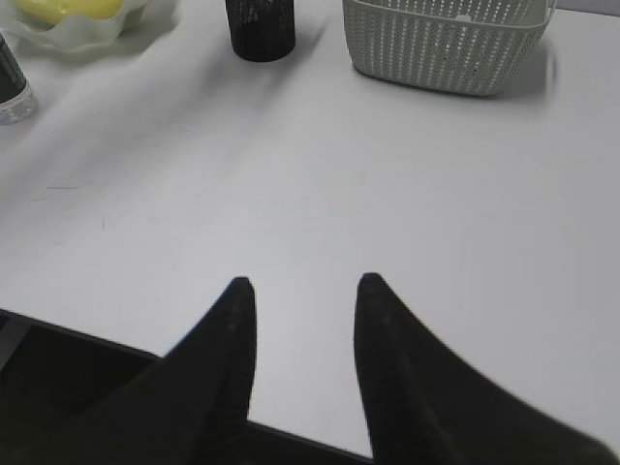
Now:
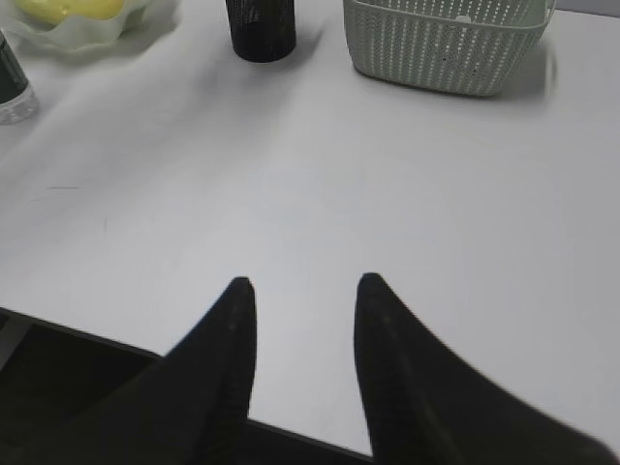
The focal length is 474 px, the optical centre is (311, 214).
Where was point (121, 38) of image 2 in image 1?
[120, 37]
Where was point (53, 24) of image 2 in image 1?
[52, 24]
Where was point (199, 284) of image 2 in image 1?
[197, 284]
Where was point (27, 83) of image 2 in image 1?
[26, 83]
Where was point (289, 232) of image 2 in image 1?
[288, 233]
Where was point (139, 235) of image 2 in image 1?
[137, 236]
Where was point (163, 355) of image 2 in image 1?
[161, 355]
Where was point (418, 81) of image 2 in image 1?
[418, 81]
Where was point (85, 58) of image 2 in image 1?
[84, 58]
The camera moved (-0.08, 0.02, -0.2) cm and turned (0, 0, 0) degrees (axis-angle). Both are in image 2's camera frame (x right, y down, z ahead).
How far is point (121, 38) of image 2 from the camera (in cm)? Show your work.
In image 1: (120, 37)
Lens distortion: small
With the camera's turn undone = (120, 37) rotated by (0, 0, 0) degrees = (120, 37)
Shift in x = 120 - 121 = -1 px, too small to triangulate
Estimated depth ≈ 57.8 cm
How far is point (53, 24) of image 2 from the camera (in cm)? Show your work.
In image 1: (52, 24)
Lens distortion: small
With the camera's turn undone = (52, 24) rotated by (0, 0, 0) degrees = (52, 24)
Shift in x = 52 - 53 = -1 px, too small to triangulate
Estimated depth ≈ 58.0 cm
